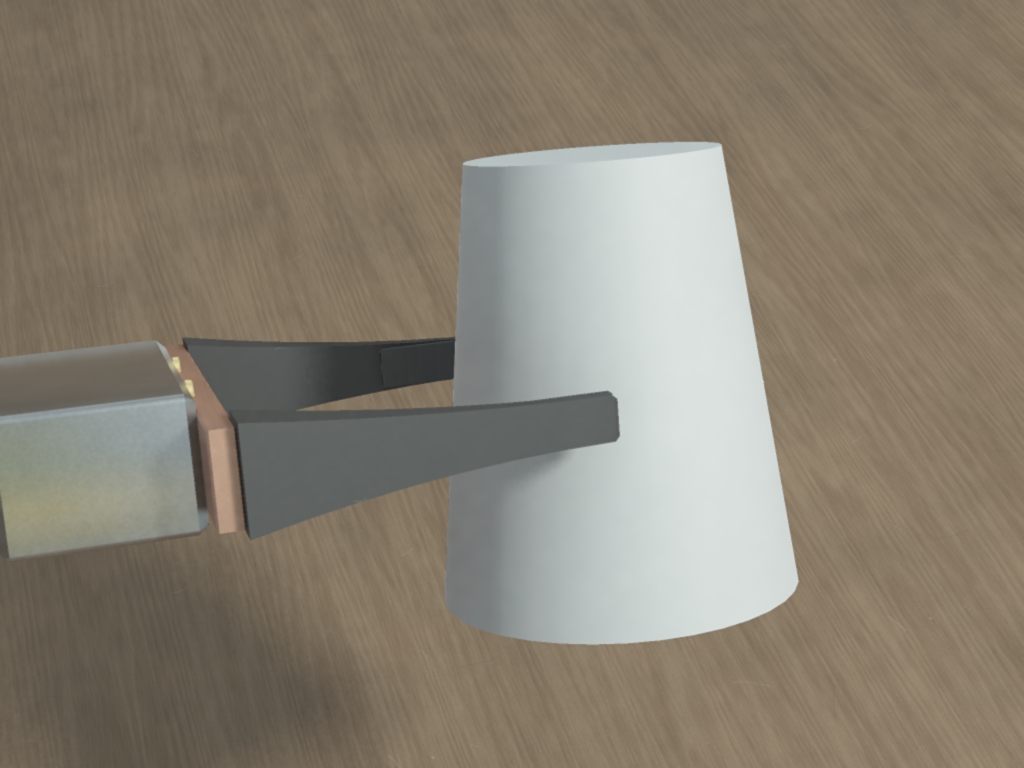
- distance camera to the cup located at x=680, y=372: 38.2 cm
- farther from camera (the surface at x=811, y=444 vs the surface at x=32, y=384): the surface at x=811, y=444
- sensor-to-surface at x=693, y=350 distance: 38.3 cm
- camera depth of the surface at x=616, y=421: 36.5 cm
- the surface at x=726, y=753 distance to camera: 57.7 cm
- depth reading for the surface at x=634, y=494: 38.1 cm
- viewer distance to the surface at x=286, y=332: 73.9 cm
